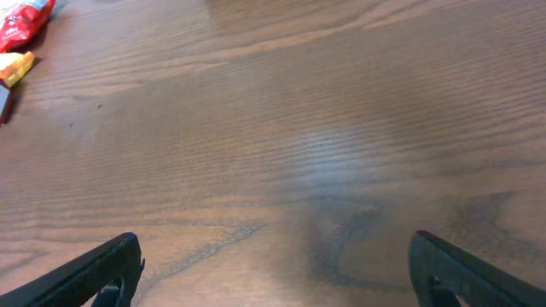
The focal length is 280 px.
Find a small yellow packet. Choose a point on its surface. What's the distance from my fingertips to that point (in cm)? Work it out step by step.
Where the fingertips would meet: pixel (269, 253), depth ≈ 9.5 cm
Small yellow packet: pixel (15, 62), depth ≈ 38.7 cm
Forward = object depth - fingertip depth = 38.7 - 9.5 = 29.2 cm
Right of the fingertips ≈ -35.9 cm
Down from the fingertips ≈ -16.1 cm
Straight-line distance = √(forward² + right² + down²) = √(29.2² + (-35.9)² + (-16.1)²) = 49.0 cm
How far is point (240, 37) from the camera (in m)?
0.313
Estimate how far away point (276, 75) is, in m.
0.268
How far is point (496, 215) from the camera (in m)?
0.163
